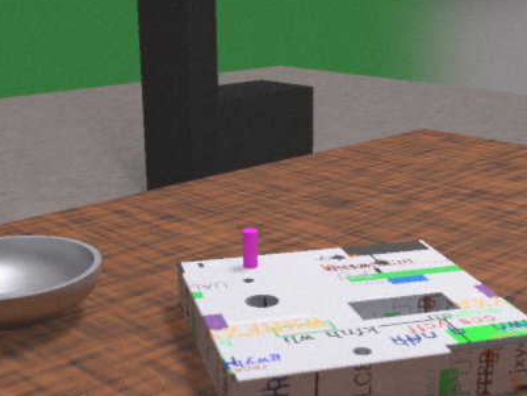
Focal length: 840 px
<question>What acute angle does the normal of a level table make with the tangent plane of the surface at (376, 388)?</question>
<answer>0 degrees.</answer>
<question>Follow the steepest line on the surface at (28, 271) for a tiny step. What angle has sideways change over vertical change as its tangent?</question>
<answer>52 degrees.</answer>
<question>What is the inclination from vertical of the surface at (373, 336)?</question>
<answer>90 degrees.</answer>
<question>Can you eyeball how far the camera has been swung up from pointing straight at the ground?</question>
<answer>75 degrees.</answer>
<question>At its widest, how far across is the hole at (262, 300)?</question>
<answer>15 mm.</answer>
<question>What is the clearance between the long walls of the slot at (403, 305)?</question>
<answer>20 mm.</answer>
